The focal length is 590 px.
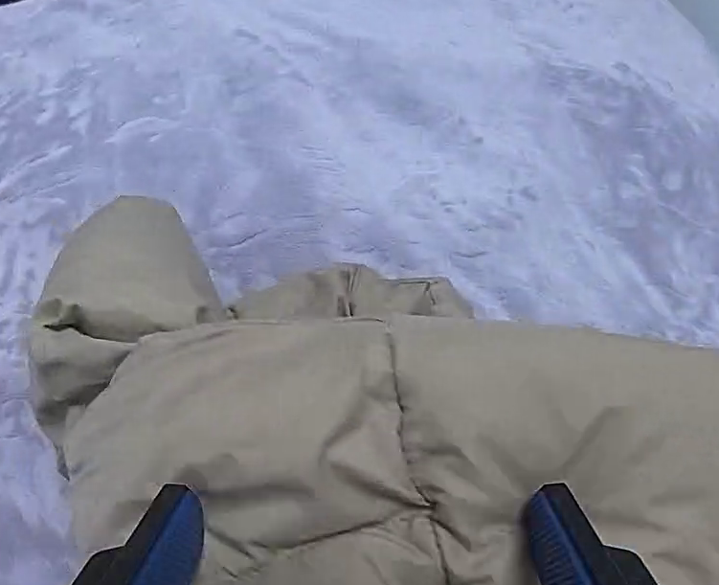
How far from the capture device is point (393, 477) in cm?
12.3

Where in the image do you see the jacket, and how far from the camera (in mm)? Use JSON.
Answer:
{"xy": [457, 452], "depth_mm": 125}

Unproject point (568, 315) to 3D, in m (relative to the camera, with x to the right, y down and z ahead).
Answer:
(0.119, 0.012, 0.326)

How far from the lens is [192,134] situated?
1.040ft

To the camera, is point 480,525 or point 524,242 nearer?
point 480,525

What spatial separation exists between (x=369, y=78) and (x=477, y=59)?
0.384ft

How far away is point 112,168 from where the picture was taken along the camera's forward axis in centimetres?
29.6

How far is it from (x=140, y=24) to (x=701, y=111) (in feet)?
1.73

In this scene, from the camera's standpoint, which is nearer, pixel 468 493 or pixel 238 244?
pixel 468 493

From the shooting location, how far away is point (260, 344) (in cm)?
14.2

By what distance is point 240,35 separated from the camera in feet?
1.24

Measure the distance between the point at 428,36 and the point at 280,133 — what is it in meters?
0.19

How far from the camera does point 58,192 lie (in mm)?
281

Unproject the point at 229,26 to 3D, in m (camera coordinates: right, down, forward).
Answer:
(-0.091, -0.188, 0.382)

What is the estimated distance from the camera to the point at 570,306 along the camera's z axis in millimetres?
330

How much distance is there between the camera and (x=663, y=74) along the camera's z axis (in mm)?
551

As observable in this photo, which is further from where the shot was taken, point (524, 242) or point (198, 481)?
point (524, 242)

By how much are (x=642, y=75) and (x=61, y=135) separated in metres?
0.53
